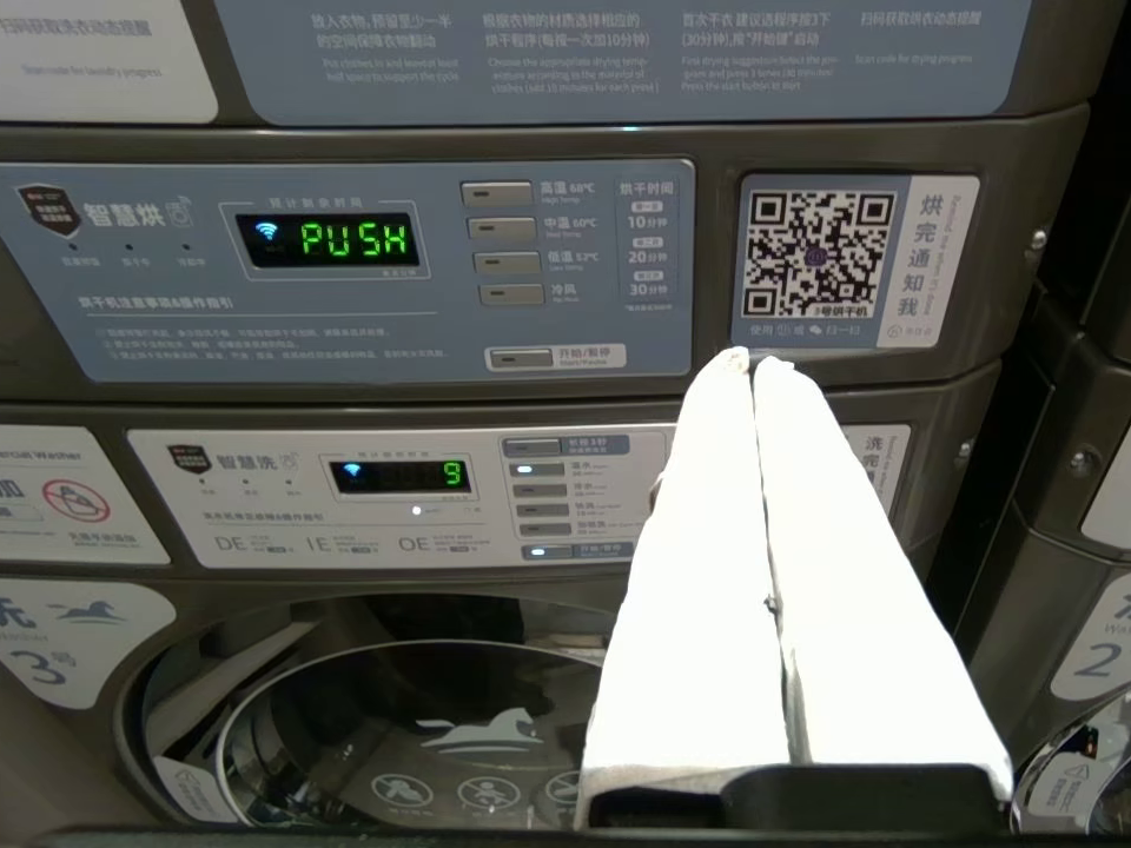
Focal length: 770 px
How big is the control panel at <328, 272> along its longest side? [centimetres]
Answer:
29.0
